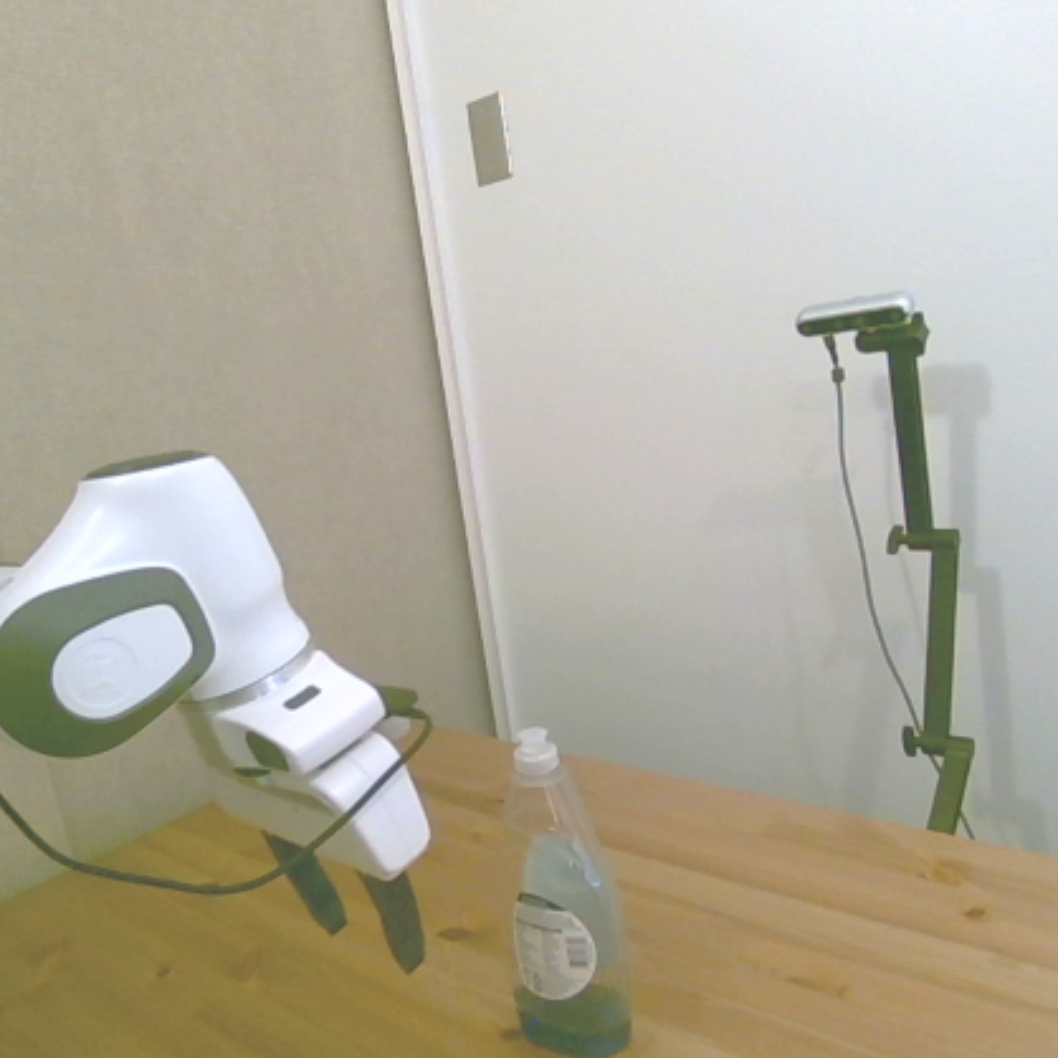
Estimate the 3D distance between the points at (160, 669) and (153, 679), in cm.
0.6
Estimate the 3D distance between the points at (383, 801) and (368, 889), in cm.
8.6
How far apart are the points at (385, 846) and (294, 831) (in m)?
0.097
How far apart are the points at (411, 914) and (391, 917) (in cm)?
1.7
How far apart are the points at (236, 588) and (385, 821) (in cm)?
15.2
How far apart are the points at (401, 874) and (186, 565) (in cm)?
22.8
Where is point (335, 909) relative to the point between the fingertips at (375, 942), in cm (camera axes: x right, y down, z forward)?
-3.2, -1.5, 2.4
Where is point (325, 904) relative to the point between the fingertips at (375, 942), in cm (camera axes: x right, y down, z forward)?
-3.8, -2.0, 1.8
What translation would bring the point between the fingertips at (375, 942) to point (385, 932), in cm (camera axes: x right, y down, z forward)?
1.5, -2.4, -5.2
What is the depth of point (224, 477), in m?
0.550
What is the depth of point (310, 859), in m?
0.684
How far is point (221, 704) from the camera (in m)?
0.561
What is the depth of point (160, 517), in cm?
52.2
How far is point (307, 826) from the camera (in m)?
0.606
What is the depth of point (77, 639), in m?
0.476
